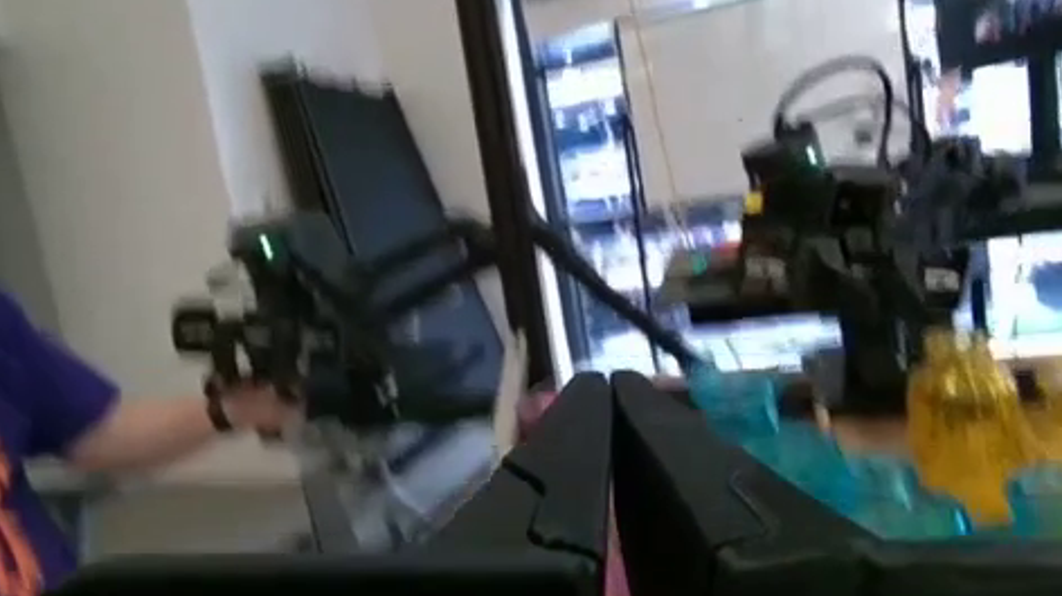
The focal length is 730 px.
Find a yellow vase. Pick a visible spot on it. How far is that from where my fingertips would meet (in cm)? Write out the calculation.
Where the fingertips would meet: at (612, 397), depth ≈ 10.9 cm
Yellow vase: at (968, 435), depth ≈ 37.3 cm
Forward = object depth − fingertip depth = 37.3 − 10.9 = 26.4 cm
Right of the fingertips ≈ 20.9 cm
Down from the fingertips ≈ 6.5 cm
Straight-line distance = √(forward² + right² + down²) = √(26.4² + 20.9² + 6.5²) = 34.3 cm
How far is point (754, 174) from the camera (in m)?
0.641
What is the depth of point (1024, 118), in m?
1.463
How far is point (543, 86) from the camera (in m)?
3.902
